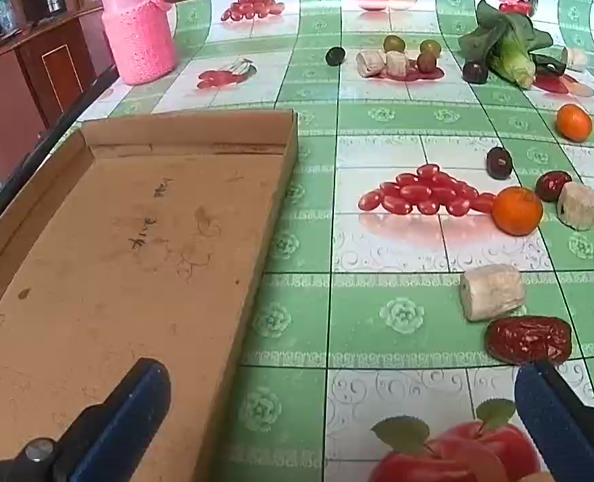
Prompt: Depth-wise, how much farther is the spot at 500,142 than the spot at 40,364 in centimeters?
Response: 10.0 cm.

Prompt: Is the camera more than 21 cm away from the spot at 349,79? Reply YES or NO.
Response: YES.

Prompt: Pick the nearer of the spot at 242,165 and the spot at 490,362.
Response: The spot at 490,362.

